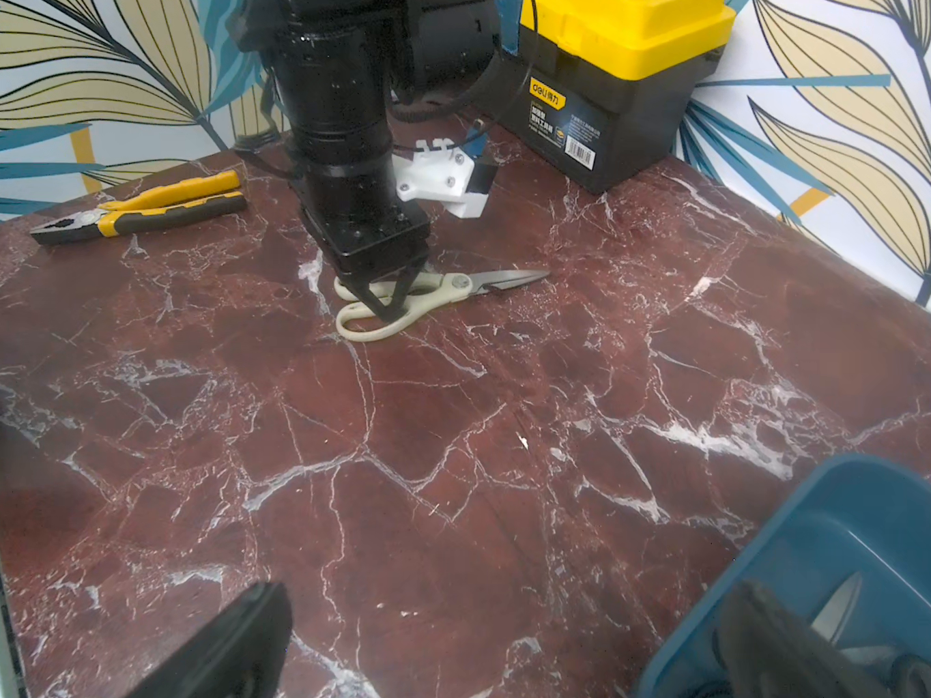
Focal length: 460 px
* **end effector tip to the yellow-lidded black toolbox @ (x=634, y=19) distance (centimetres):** 45
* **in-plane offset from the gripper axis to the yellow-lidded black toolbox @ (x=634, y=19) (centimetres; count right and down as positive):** 11, -14
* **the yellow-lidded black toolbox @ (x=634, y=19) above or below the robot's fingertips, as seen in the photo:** above
